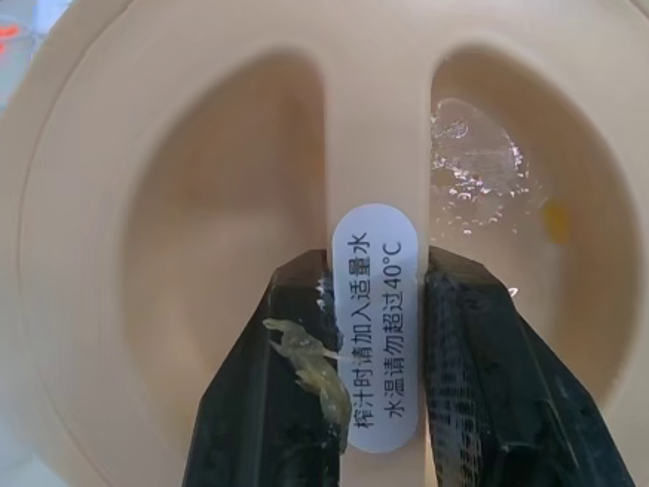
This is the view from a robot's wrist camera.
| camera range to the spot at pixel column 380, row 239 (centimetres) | 9 |
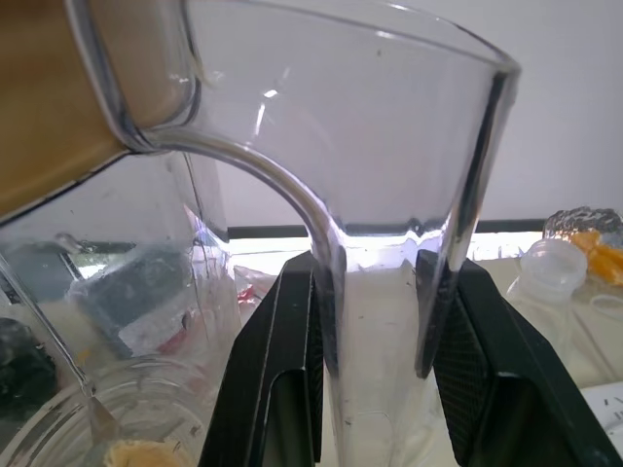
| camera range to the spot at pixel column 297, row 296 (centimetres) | 7 |
